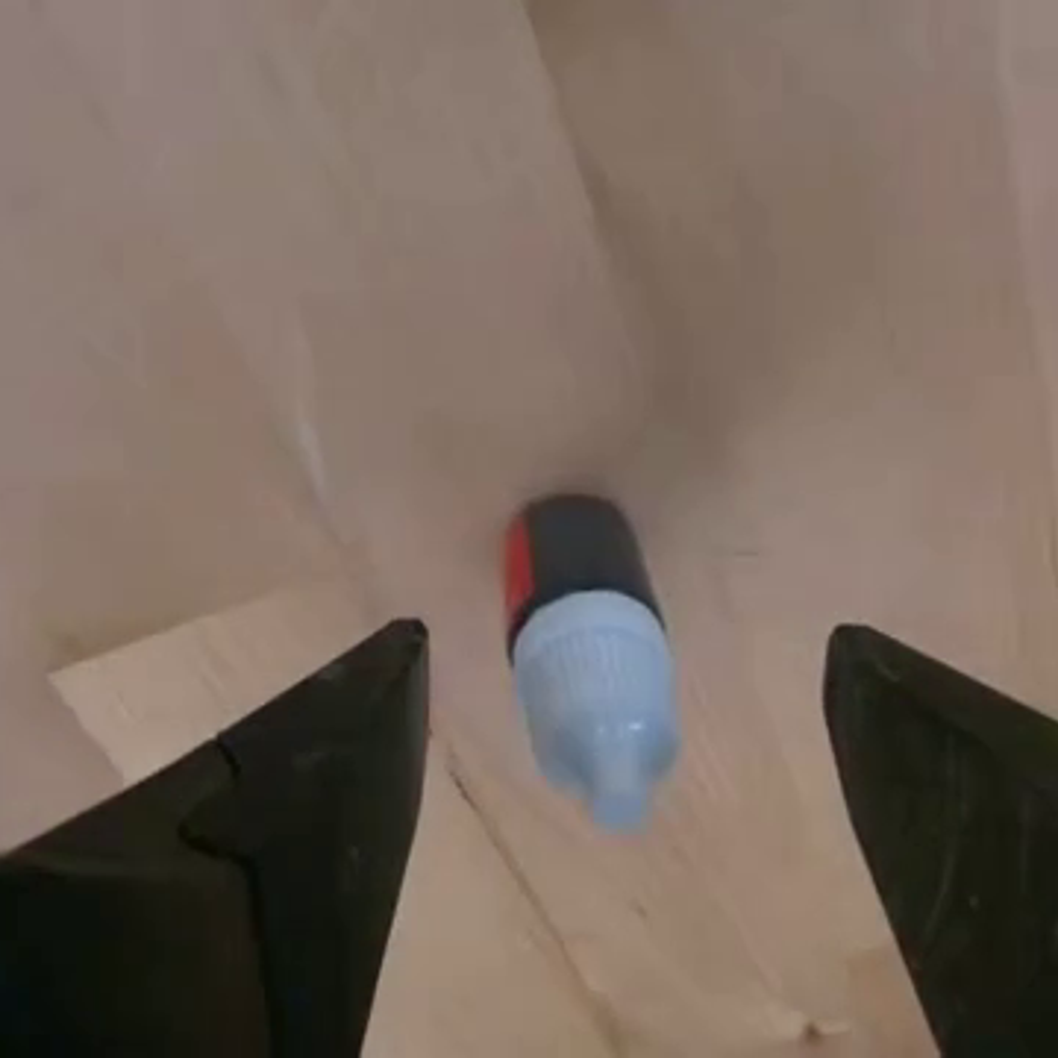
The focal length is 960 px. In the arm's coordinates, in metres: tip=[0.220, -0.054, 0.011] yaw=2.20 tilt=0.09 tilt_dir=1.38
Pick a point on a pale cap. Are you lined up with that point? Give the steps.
Pale cap: pixel (583, 653)
Spot straight below the gripper: (638, 692)
Offset right in the picture ≈ -0.007 m
Offset up in the picture ≈ 0.009 m
Picture right, in the arm's axes = (cos(yaw), sin(yaw)) = (cos(2.20), sin(2.20)) = (-0.589, 0.808)
Picture up, in the arm's axes = (-sin(yaw), cos(yaw)) = (-0.808, -0.589)
Move = offset right * picture right + offset up * picture up = -0.007 * (-0.589, 0.808) + 0.009 * (-0.808, -0.589) = (-0.003, -0.011) m
New position = tip + move = (0.220, -0.054) + (-0.003, -0.011) = (0.217, -0.065) m
Distance to move = sqrt((-0.003)^2 + (-0.011)^2) = 0.011 m
Lined up (within 0.02 m)? 0.011 < 0.02, so yes
